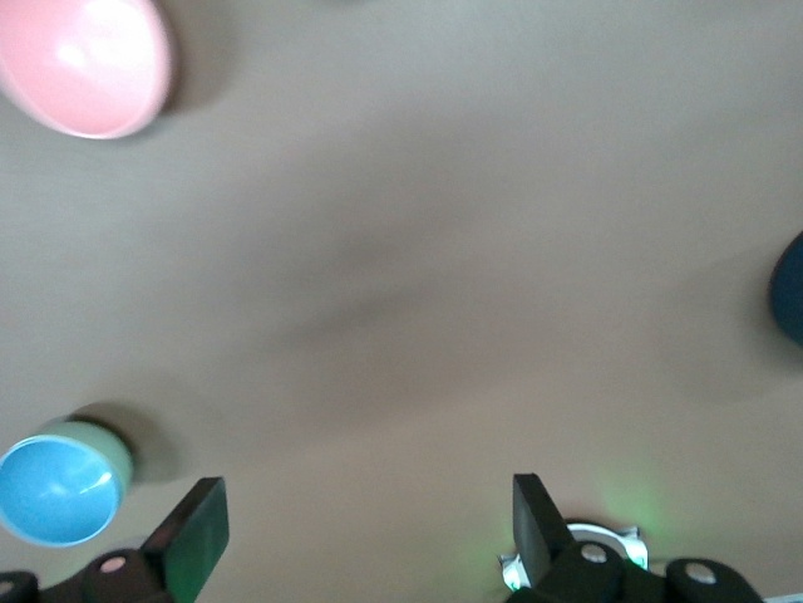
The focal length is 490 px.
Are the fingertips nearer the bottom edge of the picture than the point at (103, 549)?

no

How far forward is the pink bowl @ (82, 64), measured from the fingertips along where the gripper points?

roughly 26.2 centimetres

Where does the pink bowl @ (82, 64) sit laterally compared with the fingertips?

25.2 centimetres left

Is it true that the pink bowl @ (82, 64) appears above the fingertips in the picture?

yes

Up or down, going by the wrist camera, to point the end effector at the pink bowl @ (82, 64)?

up

